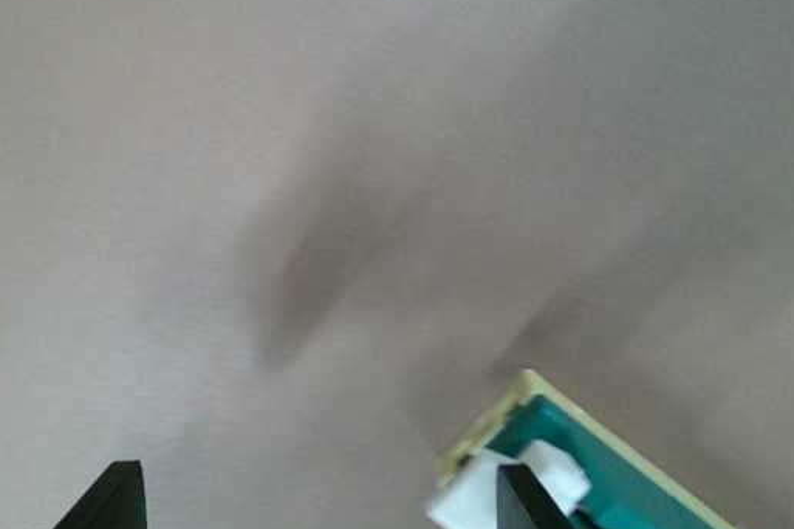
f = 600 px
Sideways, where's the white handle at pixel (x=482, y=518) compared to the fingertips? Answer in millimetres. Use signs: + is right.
42
